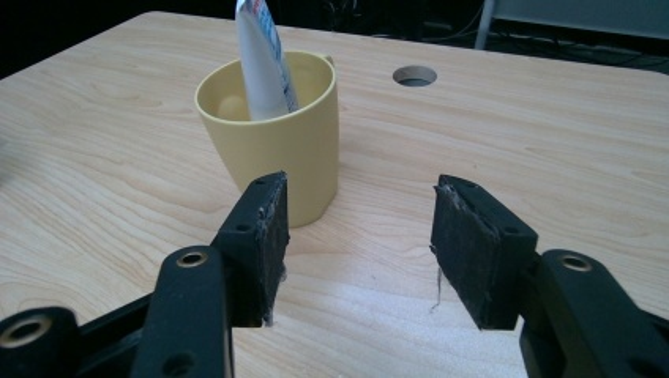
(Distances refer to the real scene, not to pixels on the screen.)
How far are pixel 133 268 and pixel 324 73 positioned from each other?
19.2 centimetres

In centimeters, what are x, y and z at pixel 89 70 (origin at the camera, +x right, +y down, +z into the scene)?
(-35.0, -17.0, 48.7)

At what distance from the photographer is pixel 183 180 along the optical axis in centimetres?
30.3

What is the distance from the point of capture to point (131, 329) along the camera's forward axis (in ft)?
0.212

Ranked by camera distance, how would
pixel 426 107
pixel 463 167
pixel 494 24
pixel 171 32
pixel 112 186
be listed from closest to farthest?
pixel 463 167, pixel 112 186, pixel 426 107, pixel 171 32, pixel 494 24

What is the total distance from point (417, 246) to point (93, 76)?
0.497 metres

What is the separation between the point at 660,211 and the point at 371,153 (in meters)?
0.210

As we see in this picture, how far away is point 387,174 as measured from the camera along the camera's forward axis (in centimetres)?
28.6

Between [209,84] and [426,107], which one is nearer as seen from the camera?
[209,84]

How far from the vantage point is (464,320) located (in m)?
0.197

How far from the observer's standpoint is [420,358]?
186 mm

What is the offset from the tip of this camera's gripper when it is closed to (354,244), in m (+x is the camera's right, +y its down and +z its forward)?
(0.005, 0.033, 0.128)

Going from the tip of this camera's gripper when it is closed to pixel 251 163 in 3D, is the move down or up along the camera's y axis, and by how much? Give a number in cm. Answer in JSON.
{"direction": "up", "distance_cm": 2.2}

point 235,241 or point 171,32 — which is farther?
point 171,32

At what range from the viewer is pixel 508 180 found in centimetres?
26.8

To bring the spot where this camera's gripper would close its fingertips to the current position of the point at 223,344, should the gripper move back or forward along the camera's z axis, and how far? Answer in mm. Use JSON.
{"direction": "back", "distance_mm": 63}

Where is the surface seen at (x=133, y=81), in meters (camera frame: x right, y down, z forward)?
(-0.265, -0.143, 0.450)

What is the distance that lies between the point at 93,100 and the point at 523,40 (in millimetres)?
1922

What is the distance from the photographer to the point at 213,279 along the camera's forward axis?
0.062 metres

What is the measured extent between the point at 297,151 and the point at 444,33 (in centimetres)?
188.6

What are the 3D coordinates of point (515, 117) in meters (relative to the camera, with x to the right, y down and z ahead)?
(0.171, -0.068, 0.322)

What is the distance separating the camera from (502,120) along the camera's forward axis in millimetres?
322

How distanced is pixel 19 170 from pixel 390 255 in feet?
1.220

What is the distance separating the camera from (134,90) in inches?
16.98

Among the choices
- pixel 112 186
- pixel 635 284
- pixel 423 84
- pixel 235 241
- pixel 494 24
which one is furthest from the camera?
pixel 494 24

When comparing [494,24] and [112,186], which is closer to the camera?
[112,186]

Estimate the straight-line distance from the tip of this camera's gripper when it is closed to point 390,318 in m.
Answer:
0.117
